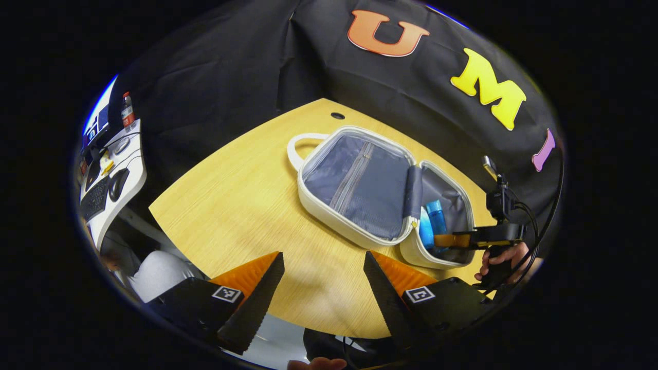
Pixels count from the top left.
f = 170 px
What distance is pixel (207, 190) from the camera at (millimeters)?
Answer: Pixel (207, 190) sits about 237 millimeters away.
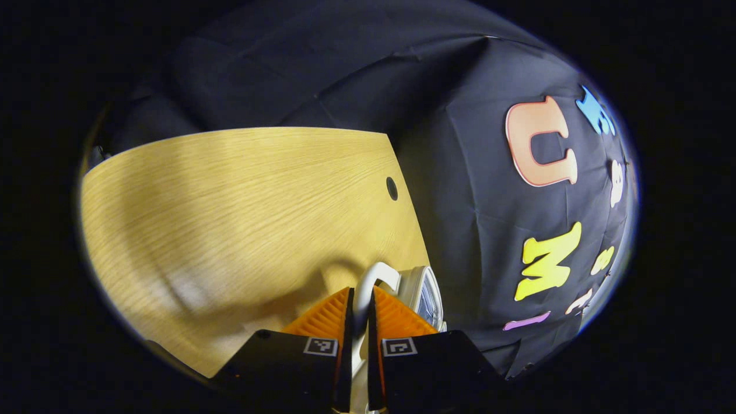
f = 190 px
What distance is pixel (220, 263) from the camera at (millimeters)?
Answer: Pixel (220, 263) sits about 76 millimeters away.
